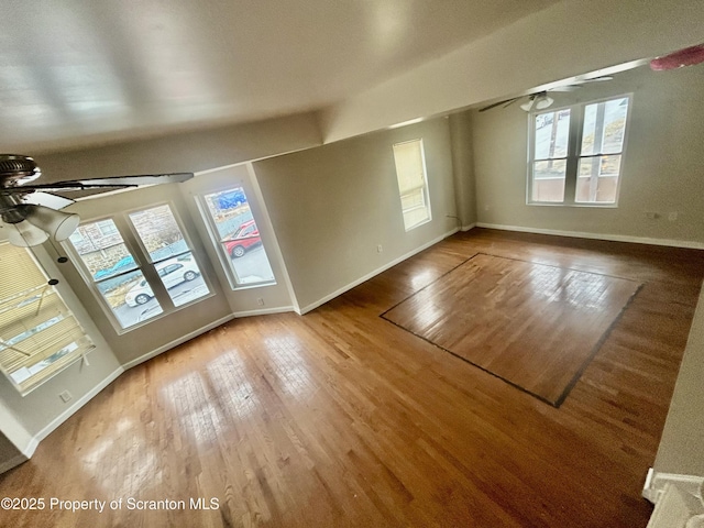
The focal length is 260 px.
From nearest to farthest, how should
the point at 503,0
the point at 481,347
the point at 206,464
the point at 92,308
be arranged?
the point at 503,0 → the point at 206,464 → the point at 481,347 → the point at 92,308

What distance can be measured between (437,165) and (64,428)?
22.3ft

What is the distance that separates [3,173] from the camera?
38.2 inches

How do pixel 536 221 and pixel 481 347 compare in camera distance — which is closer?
pixel 481 347

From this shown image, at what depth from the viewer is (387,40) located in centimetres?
118

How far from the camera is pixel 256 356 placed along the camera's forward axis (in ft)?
11.4

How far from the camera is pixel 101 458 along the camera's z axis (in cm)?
248

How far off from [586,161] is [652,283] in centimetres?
225

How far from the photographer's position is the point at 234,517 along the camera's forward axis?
1.83 m

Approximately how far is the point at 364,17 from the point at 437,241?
523 centimetres

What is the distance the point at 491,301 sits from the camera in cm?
352

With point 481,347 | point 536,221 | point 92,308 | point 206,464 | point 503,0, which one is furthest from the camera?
point 536,221

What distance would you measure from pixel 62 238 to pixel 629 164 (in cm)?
629

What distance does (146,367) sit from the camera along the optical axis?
3.72 m

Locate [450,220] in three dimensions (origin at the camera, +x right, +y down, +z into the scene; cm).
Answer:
(224, -99, 596)

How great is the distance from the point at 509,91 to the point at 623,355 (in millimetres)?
2620

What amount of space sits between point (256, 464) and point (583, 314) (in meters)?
3.68

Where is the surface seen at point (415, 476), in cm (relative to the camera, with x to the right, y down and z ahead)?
(45, 151, 186)

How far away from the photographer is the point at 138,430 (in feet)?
8.89

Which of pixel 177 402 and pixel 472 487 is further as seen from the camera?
pixel 177 402

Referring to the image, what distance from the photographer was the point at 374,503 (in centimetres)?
176

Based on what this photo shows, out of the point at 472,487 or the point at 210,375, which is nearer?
the point at 472,487

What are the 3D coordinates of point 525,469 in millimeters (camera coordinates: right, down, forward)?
(1176, 1393, 1777)
